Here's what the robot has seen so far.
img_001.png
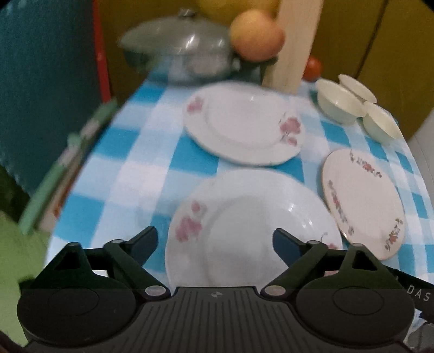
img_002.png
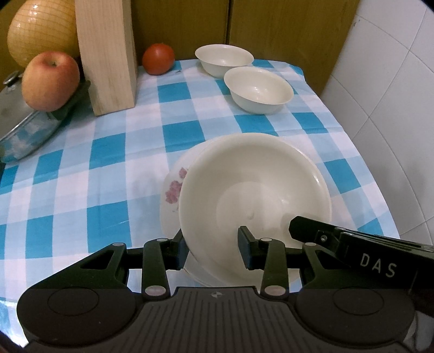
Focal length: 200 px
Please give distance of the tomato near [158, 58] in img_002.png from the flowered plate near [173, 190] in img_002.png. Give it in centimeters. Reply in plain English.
The actual distance between the tomato near [158, 58] in img_002.png and the flowered plate near [173, 190] in img_002.png is close to 28.4 cm.
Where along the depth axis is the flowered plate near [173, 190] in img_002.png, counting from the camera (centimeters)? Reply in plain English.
The flowered plate near [173, 190] in img_002.png sits 20.2 cm from the camera.
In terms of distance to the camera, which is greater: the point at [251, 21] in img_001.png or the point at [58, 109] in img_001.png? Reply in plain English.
For the point at [251, 21] in img_001.png versus the point at [58, 109] in img_001.png, the deeper object is the point at [58, 109] in img_001.png.
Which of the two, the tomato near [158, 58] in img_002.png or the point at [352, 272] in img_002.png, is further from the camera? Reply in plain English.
Between the tomato near [158, 58] in img_002.png and the point at [352, 272] in img_002.png, the object deeper in the scene is the tomato near [158, 58] in img_002.png.
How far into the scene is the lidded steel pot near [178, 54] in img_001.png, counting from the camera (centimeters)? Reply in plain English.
The range from the camera to the lidded steel pot near [178, 54] in img_001.png is 24.1 cm.
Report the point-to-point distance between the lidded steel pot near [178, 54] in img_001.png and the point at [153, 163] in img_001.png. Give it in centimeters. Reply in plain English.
A string stretched from the lidded steel pot near [178, 54] in img_001.png to the point at [153, 163] in img_001.png would measure 16.3 cm.
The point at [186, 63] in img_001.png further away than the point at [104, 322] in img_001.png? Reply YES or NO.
YES
